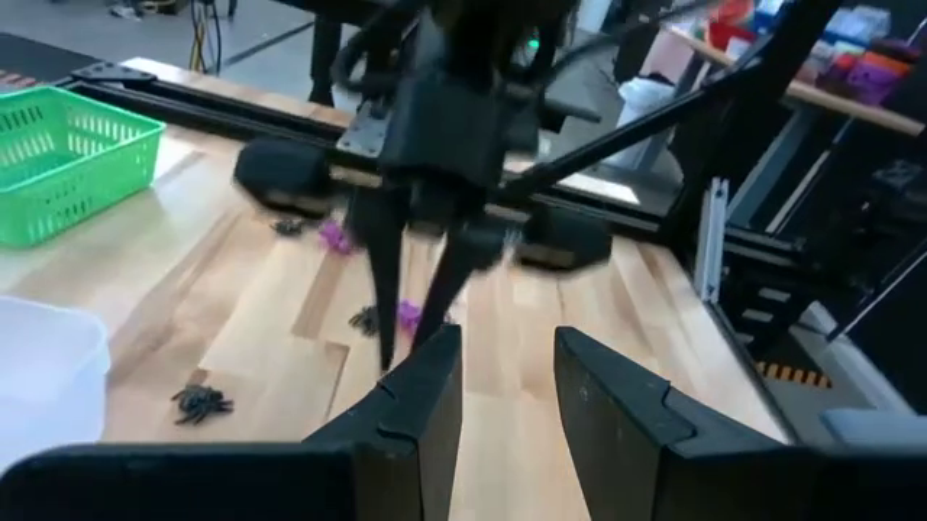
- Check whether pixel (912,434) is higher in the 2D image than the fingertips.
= No.
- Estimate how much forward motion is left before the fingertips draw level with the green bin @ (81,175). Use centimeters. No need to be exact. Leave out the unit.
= 24
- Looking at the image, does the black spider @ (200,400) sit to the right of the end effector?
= No.
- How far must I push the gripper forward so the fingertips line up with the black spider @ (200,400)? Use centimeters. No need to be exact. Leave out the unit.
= 13
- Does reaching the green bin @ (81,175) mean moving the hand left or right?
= left
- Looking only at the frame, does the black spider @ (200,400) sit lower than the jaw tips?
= Yes.
